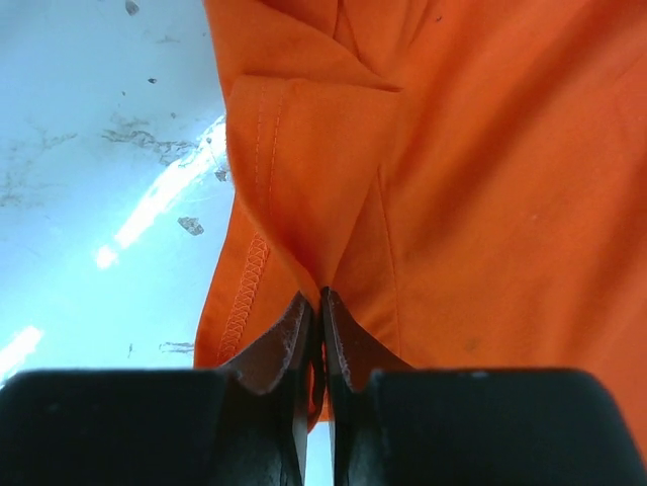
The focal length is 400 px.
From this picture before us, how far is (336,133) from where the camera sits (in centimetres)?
14.6

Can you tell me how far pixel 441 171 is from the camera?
6.40 inches

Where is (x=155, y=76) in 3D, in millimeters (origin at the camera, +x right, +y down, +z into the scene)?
(-66, -66, 155)

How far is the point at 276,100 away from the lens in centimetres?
14.3

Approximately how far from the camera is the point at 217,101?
0.158m

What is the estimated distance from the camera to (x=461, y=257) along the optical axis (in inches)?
6.63

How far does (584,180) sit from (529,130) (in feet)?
0.117

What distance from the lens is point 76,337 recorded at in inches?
6.74

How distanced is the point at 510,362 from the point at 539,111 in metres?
0.109

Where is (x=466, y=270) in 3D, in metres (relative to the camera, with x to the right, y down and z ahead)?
(0.063, 0.012, 0.170)

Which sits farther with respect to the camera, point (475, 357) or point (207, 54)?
point (475, 357)

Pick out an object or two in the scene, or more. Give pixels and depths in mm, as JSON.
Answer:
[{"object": "stitched hem", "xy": [266, 152], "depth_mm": 145}]

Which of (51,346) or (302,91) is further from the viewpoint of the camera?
(51,346)

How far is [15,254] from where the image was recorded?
0.164 meters

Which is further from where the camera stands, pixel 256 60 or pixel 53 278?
pixel 53 278

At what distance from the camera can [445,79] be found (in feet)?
0.511

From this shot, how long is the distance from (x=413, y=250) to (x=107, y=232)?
129 millimetres
